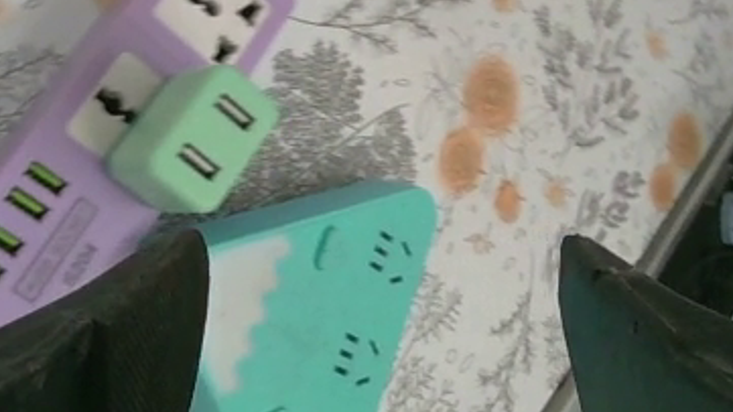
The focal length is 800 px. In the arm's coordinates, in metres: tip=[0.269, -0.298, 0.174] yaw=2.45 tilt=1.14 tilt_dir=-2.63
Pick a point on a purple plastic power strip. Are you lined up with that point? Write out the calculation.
Purple plastic power strip: at (41, 222)
Spot straight below the gripper: (96, 252)
Error right in the picture ≈ -0.027 m
Error up in the picture ≈ 0.009 m
Picture right, in the arm's axes = (cos(yaw), sin(yaw)) = (cos(2.45), sin(2.45)) = (-0.770, 0.638)
Picture up, in the arm's axes = (-sin(yaw), cos(yaw)) = (-0.638, -0.770)
Move = error right × picture right + error up × picture up = -0.027 × (-0.770, 0.638) + 0.009 × (-0.638, -0.770) = (0.015, -0.024) m
Goal = tip + move = (0.269, -0.298) + (0.015, -0.024) = (0.284, -0.322) m
Length of the move = √(0.015² + (-0.024)²) = 0.028 m
Lined up (within 0.02 m)? 0.028 ≥ 0.02, so no
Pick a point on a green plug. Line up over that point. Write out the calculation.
Green plug: at (189, 145)
Spot straight below the gripper: (96, 252)
Error right in the picture ≈ -0.001 m
Error up in the picture ≈ 0.029 m
Picture right, in the arm's axes = (cos(yaw), sin(yaw)) = (cos(2.45), sin(2.45)) = (-0.770, 0.638)
Picture up, in the arm's axes = (-sin(yaw), cos(yaw)) = (-0.638, -0.770)
Move = error right × picture right + error up × picture up = -0.001 × (-0.770, 0.638) + 0.029 × (-0.638, -0.770) = (-0.018, -0.023) m
Goal = tip + move = (0.269, -0.298) + (-0.018, -0.023) = (0.251, -0.321) m
Length of the move = √((-0.018)² + (-0.023)²) = 0.029 m
Already lined up (within 0.02 m)? 0.029 ≥ 0.02, so no
